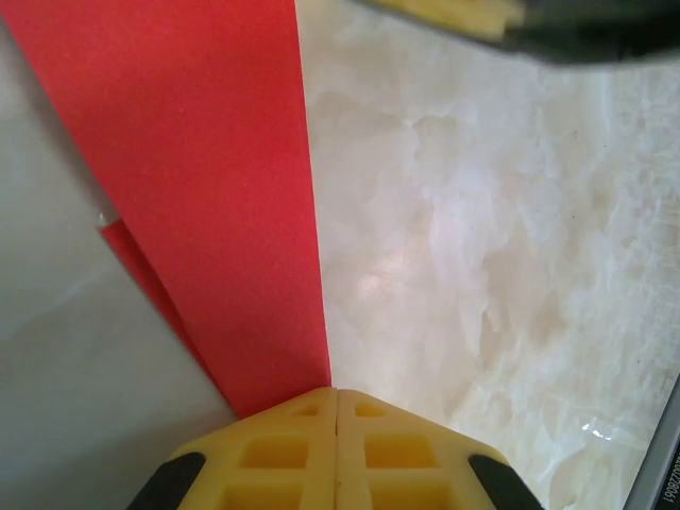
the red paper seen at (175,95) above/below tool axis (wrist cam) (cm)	6.6 up
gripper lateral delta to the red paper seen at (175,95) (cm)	2.7 left
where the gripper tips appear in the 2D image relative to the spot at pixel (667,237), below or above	below
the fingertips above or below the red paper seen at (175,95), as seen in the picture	below
